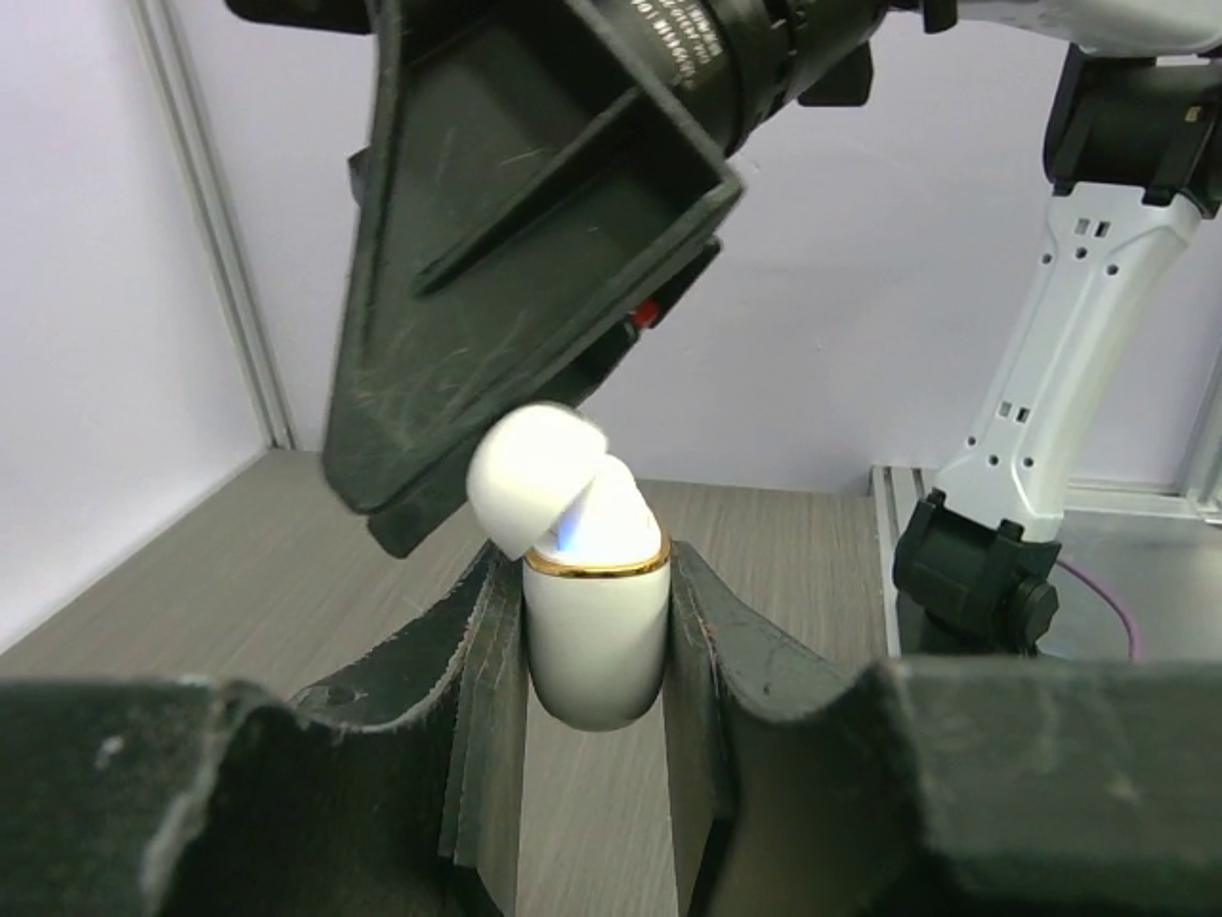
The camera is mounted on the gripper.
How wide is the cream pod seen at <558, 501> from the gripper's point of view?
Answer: Probably around 0.9 inches.
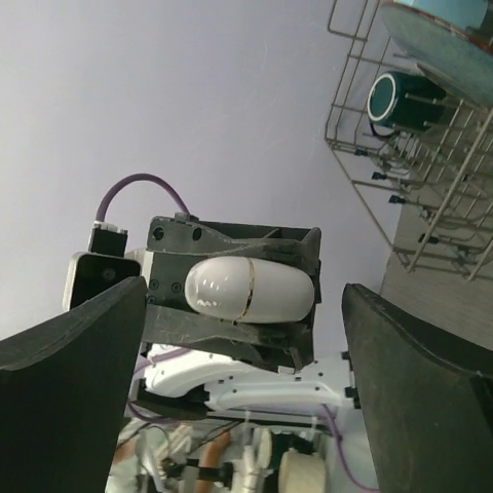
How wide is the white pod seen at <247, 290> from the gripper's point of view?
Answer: Probably around 0.9 inches.
